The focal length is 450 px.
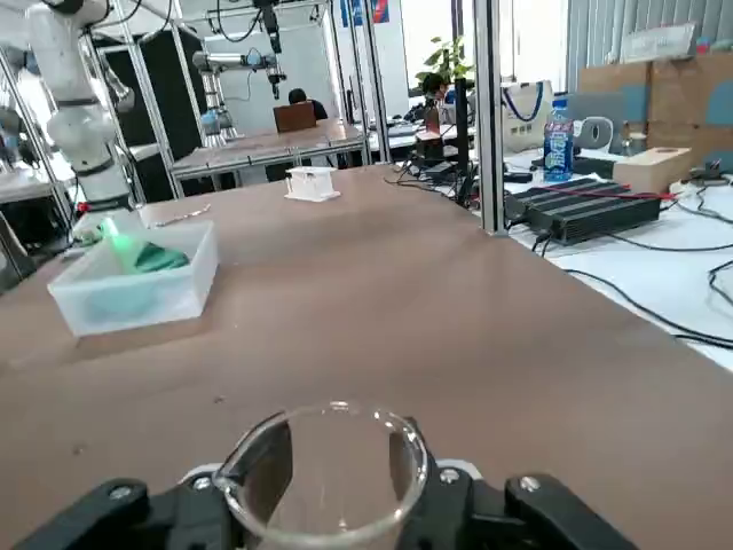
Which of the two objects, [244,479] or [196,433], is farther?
[196,433]

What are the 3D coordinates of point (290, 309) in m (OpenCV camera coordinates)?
(-0.137, 0.058, 0.782)

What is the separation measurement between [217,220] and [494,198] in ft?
3.072

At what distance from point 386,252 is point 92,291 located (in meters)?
0.568

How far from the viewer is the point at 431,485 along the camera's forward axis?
0.343ft

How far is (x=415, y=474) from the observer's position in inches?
4.50

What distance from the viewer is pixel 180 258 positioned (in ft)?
3.195

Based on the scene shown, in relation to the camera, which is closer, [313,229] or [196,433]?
[196,433]

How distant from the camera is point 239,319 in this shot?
775 mm

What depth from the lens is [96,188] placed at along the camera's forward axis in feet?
4.073

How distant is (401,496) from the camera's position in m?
0.124

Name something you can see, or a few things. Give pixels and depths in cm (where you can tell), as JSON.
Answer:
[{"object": "small white rack", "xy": [309, 183], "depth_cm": 153.2}, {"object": "box", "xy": [132, 288], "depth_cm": 76.0}, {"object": "small clear beaker", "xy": [332, 477]}]

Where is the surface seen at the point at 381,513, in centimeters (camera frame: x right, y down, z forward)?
(0.4, 6.8, 12.7)

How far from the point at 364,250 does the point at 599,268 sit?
18.86 inches

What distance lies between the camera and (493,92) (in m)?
0.872

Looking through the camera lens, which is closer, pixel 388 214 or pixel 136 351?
pixel 136 351

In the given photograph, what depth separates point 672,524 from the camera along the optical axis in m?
0.342

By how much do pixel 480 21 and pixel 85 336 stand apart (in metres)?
0.932
